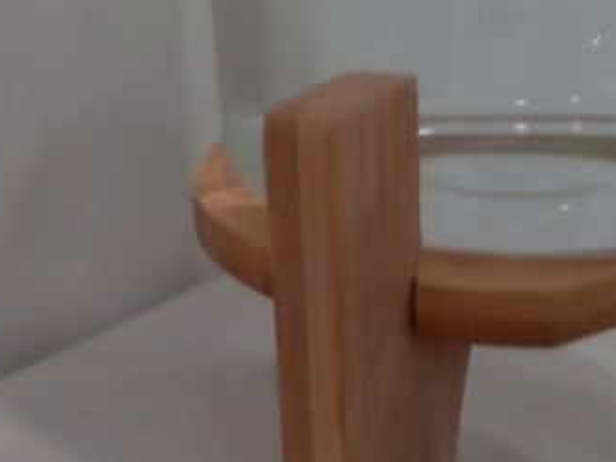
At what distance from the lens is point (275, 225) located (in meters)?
0.199

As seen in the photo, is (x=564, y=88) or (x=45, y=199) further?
(x=45, y=199)

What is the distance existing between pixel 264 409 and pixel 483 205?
151 millimetres

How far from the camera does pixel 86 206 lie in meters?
0.428

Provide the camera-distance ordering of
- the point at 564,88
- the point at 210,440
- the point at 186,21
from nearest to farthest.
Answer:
the point at 564,88
the point at 210,440
the point at 186,21

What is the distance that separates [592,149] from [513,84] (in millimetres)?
23

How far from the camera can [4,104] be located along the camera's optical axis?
386 millimetres

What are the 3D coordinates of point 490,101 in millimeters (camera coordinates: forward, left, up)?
(240, -38, 27)

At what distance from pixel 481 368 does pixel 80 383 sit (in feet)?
0.458

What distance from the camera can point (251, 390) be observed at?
1.279 feet

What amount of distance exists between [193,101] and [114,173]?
0.049 metres

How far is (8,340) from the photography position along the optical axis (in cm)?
41.6

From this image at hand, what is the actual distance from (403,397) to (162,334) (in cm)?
21.9

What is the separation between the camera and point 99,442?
361 millimetres

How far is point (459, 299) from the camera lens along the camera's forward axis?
216 millimetres

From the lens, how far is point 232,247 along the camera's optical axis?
24.8 centimetres

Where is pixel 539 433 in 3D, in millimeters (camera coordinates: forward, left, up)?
(362, -71, -63)

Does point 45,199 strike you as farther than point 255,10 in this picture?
Yes

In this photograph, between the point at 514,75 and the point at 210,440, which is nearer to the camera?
the point at 514,75

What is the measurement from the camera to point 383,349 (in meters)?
0.214

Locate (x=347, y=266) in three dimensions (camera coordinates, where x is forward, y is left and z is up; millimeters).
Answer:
(199, -7, -6)

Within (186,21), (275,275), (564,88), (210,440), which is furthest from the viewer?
(186,21)
